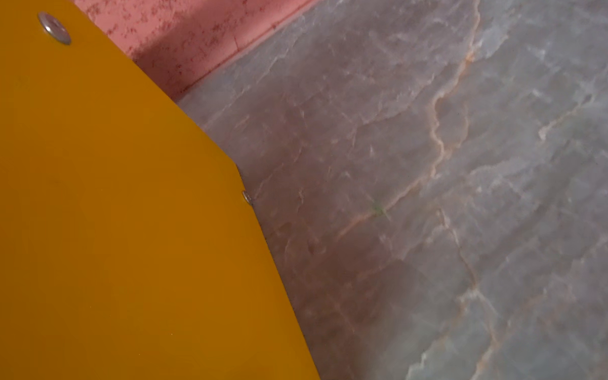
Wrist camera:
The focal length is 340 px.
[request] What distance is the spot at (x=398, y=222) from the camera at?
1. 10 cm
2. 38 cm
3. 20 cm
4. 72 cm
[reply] 3. 20 cm
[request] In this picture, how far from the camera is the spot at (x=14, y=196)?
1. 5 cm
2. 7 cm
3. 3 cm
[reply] 2. 7 cm
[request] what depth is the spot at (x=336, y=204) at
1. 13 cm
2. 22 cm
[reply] 2. 22 cm
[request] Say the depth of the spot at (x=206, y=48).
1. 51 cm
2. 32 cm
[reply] 2. 32 cm
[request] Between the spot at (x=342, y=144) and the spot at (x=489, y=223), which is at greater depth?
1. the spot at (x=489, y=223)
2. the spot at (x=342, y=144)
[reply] 2. the spot at (x=342, y=144)
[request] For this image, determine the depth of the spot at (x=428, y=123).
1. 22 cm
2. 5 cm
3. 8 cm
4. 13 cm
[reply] 1. 22 cm
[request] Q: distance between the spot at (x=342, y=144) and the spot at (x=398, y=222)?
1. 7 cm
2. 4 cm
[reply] 1. 7 cm
